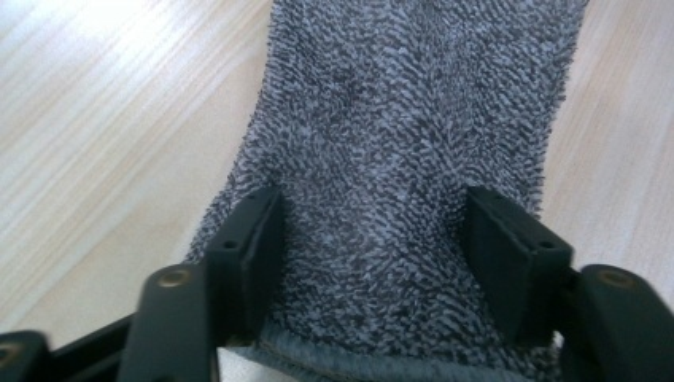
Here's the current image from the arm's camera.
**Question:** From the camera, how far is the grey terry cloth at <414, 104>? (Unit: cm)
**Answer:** 10 centimeters

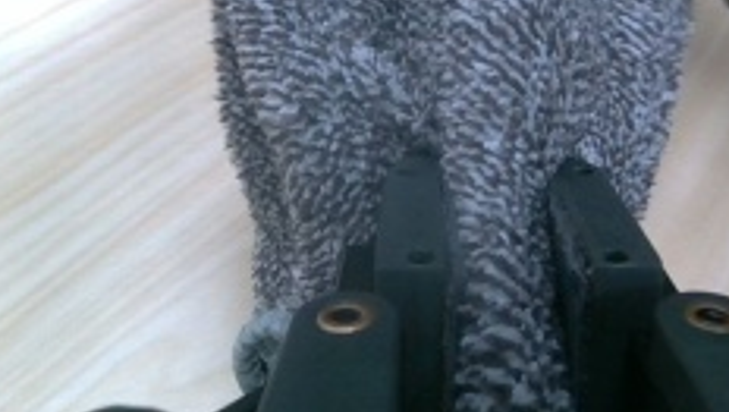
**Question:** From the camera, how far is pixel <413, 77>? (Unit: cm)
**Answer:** 11 centimeters

